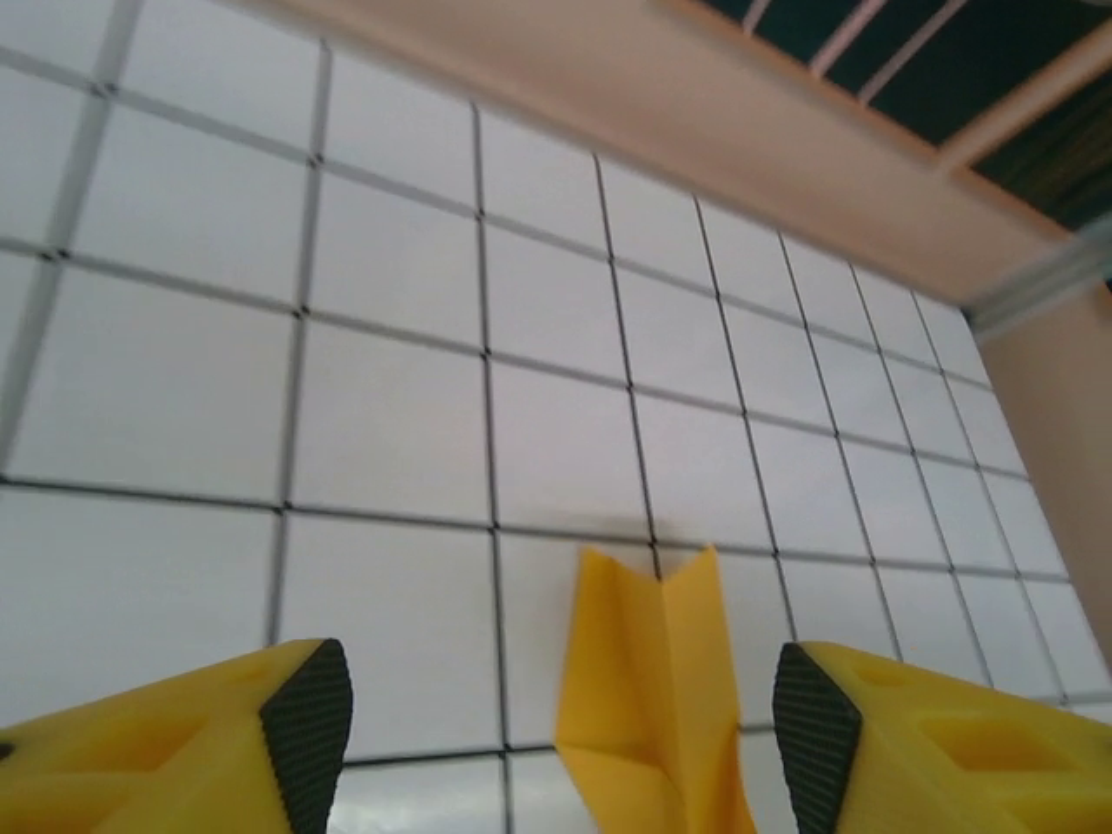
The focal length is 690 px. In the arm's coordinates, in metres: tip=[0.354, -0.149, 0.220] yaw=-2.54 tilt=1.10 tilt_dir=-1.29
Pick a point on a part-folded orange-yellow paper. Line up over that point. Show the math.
Part-folded orange-yellow paper: at (650, 713)
Where the gripper would land: (253, 770)
Offset right in the image ≈ 0.173 m
Offset up in the image ≈ 0.031 m
Image right, in the arm's axes = (cos(yaw), sin(yaw)) = (cos(-2.54), sin(-2.54)) = (-0.824, -0.566)
Image up, in the arm's axes = (-sin(yaw), cos(yaw)) = (0.566, -0.824)
Move = offset right × image right + offset up × image up = 0.173 × (-0.824, -0.566) + 0.031 × (0.566, -0.824) = (-0.125, -0.123) m
Goal = tip + move = (0.354, -0.149) + (-0.125, -0.123) = (0.229, -0.272) m
Distance to move = √((-0.125)² + (-0.123)²) = 0.175 m
Lined up already (within 0.02 m)? 0.175 ≥ 0.02, so no
